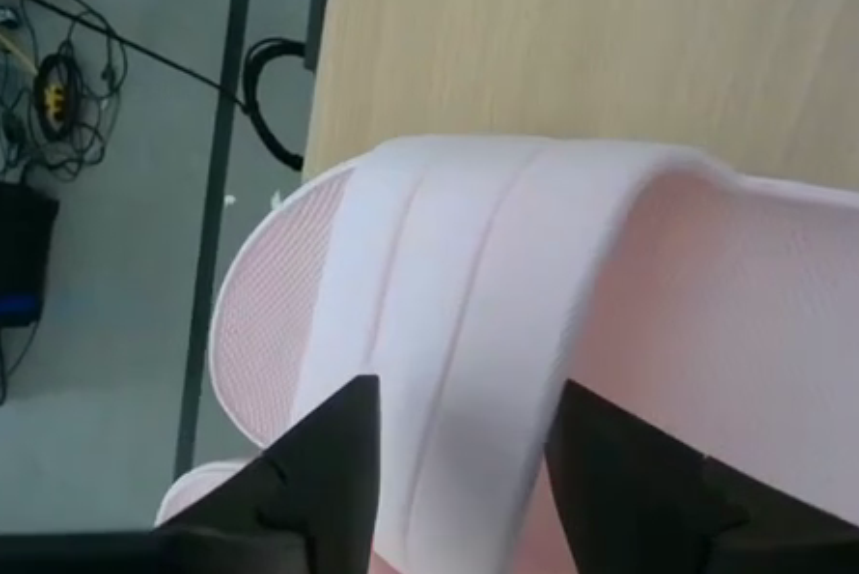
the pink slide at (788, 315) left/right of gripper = right
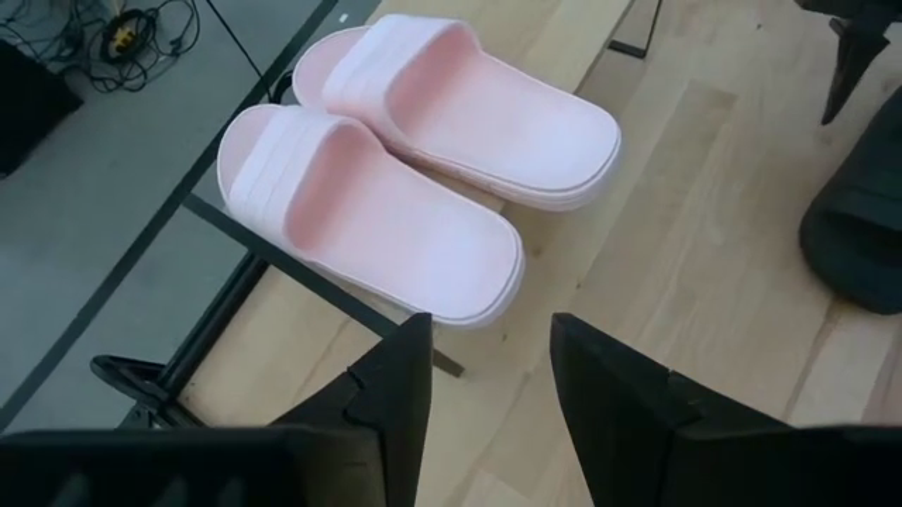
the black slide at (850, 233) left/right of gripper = right
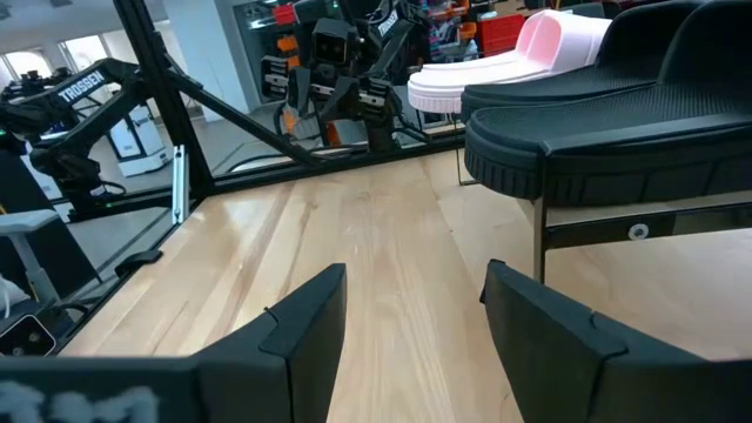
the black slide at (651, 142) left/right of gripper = right
